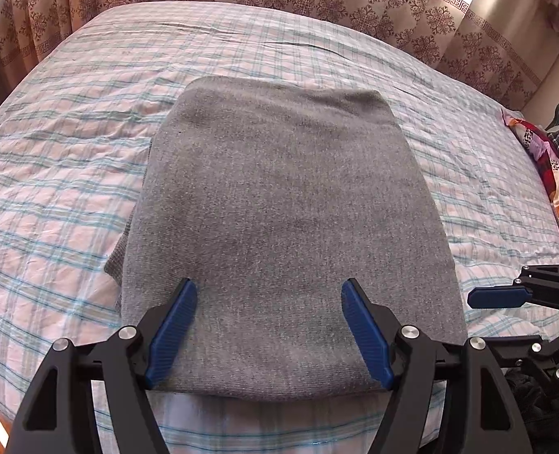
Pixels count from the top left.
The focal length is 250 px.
Prompt: Judging from the image, how far is the grey pants near (x=281, y=220) from point (x=331, y=45)?
A: 0.70 m
B: 0.48 m
Response: B

Prompt: Tell me the distance from the camera to the grey pants near (x=281, y=220).
A: 0.34 m
B: 0.14 m
C: 0.22 m
Response: B

Prompt: what is distance of point (x=331, y=45) to the camera
A: 0.42 m
B: 0.26 m
C: 0.16 m
Response: A

Prompt: Is the camera more than 0.06 m away from point (x=249, y=258)?
A: No
B: Yes
Response: B

Prompt: Need the farther of point (x=405, y=90) and point (x=340, y=109) from the camera.
A: point (x=340, y=109)
B: point (x=405, y=90)
Response: B

Prompt: Point (x=306, y=358) — depth?
A: 0.06 m
B: 0.21 m
C: 0.11 m
Response: C

Prompt: Distance of point (x=378, y=393) from the lens?
A: 0.24 m
B: 0.07 m
C: 0.13 m
D: 0.46 m
Response: C

